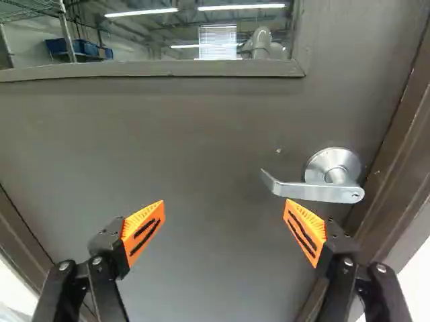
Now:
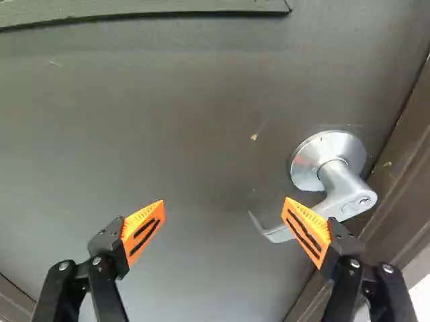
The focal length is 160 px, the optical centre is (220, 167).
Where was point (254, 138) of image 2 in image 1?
[278, 151]
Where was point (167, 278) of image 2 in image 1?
[197, 264]
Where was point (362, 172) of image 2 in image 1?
[359, 178]
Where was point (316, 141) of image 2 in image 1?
[324, 154]
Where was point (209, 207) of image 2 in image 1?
[241, 202]
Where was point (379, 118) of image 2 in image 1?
[369, 139]
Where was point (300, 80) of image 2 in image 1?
[311, 114]
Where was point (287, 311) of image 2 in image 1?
[300, 307]
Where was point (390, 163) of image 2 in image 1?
[378, 171]
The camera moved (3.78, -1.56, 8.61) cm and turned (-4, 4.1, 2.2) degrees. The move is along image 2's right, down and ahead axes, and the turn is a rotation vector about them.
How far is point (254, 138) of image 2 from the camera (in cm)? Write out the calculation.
In image 1: (278, 151)
Lens distortion: small
With the camera's turn undone = (278, 151) rotated by (4, -4.1, -2.2) degrees = (265, 138)
Shift in x = 265 - 254 = 11 px
Pixels from centre = 265 - 220 = 45 px
Depth = (focal length * move right - pixels from centre * move ahead) / shift = (160 * 3.78 - 45 * 8.61) / 11 = (604.8 - 387.45) / 11 = 217.35 / 11 = 19.8 cm
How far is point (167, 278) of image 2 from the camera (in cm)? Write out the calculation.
In image 1: (197, 264)
Lens distortion: small
With the camera's turn undone = (197, 264) rotated by (4, -4.1, -2.2) degrees = (190, 251)
Shift in y = 251 - 278 = -27 px
Pixels from centre = 251 - 167 = 84 px
Depth = (focal length * move down - pixels from centre * move ahead) / shift = (160 * (-1.56) - 84 * 8.61) / (-27) = (-249.6 - 723.24) / (-27) = -972.84 / (-27) = 36.0 cm
